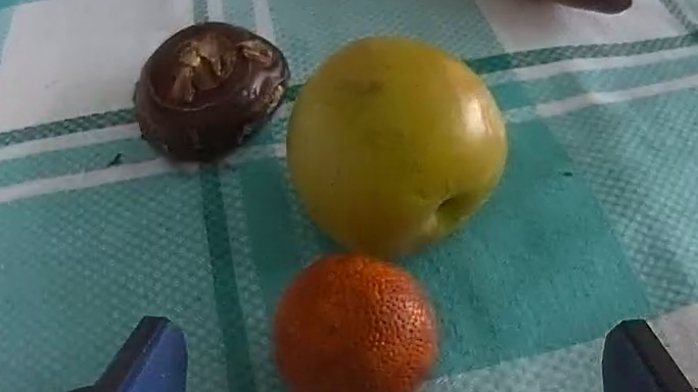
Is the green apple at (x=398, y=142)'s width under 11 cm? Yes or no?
yes
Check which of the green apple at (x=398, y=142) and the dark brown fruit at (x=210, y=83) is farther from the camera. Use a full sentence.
Of the green apple at (x=398, y=142) and the dark brown fruit at (x=210, y=83), the more distant from the viewpoint is the dark brown fruit.
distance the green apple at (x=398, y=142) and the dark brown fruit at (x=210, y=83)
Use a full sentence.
The vector from the green apple at (x=398, y=142) to the dark brown fruit at (x=210, y=83) has a length of 62 mm.
